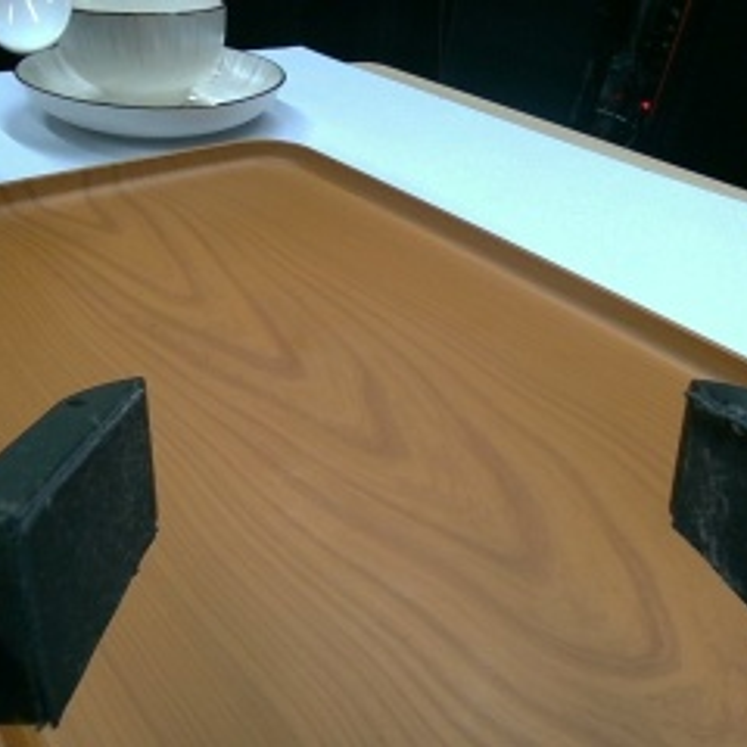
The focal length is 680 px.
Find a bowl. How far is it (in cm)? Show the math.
Pixel: (141, 48)
Edge pixels: (57, 52), (222, 52)
Size in pixels = 222 - 57 = 165 px
True size ≈ 10.4 cm
Depth = focal length · true size / size in pixels = 680 · 10.4 / 165 = 42.9 cm
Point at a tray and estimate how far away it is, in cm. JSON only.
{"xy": [421, 583], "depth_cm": 17.8}
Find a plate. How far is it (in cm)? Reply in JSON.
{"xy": [200, 116], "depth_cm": 41.8}
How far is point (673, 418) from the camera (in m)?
0.244
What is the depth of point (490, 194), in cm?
41.1
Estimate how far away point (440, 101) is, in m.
0.575
